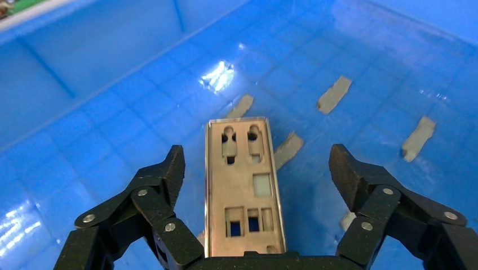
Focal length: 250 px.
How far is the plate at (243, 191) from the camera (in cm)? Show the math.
Physical size ≈ 4.8 cm
Edges: (206, 188), (277, 184)
Size in the image = sqrt((277 - 206)^2 + (188 - 184)^2) = 71 px
Distance = focal length * physical size / size in the image = 250 * 4.8 / 71 = 16.9 cm
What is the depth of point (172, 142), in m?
0.206
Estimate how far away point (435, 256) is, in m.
0.091
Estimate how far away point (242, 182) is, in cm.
16.5
